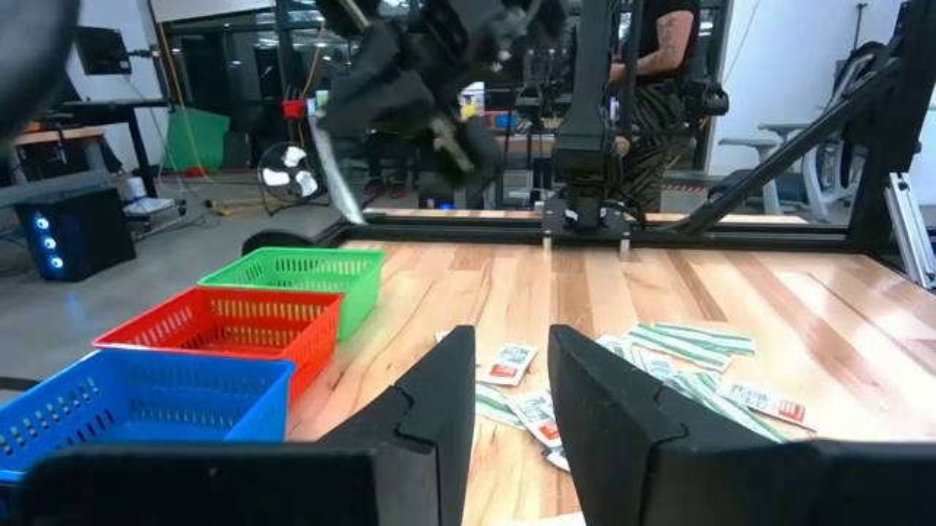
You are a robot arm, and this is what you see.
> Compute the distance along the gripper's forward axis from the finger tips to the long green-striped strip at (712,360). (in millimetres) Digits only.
253
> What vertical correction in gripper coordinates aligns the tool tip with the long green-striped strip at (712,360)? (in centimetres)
down 15.5
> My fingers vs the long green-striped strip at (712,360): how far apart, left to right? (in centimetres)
right 19.4
